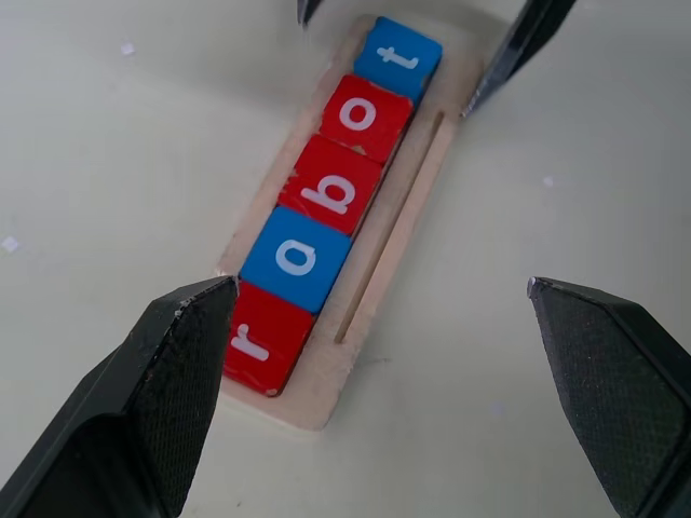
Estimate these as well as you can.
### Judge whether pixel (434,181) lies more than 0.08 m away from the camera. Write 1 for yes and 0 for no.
1

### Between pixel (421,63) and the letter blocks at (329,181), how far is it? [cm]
6.5 cm

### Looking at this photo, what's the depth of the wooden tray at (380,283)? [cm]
15.8 cm

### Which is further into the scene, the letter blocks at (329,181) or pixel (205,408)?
the letter blocks at (329,181)

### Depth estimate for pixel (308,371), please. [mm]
148 mm

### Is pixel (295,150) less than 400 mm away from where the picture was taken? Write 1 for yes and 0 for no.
1

